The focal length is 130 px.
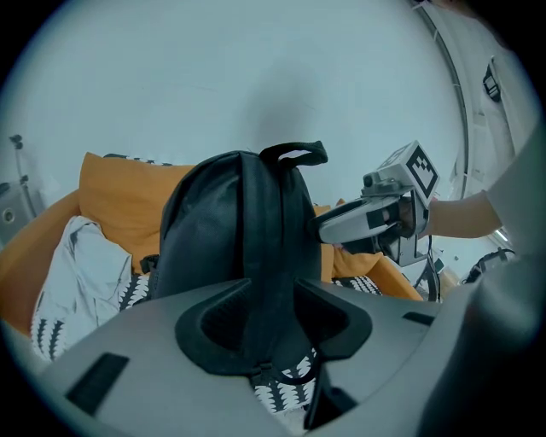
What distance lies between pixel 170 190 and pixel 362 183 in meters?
0.880

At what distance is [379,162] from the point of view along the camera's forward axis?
1.993 ft

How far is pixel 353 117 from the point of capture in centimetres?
46.2

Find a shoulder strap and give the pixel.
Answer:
[321, 392]

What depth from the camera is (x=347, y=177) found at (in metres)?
0.621

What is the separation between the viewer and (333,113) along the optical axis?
446 mm

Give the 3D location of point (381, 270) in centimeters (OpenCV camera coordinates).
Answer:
(73.6, 36.6, 69.6)

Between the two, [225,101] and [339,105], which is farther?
[339,105]

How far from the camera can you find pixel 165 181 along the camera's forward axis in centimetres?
29.3

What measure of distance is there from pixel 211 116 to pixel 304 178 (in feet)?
1.526

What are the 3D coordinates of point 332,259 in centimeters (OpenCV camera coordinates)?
(24.0, 17.4, 49.1)

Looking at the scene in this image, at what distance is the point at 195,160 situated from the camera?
0.443m

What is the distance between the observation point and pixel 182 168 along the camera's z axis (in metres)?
0.332

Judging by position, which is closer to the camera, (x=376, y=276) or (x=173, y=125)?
(x=173, y=125)

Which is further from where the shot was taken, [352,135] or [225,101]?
[352,135]

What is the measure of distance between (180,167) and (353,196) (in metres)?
0.837

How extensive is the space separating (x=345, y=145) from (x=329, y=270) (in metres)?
0.572

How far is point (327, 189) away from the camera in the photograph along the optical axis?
24.78 inches
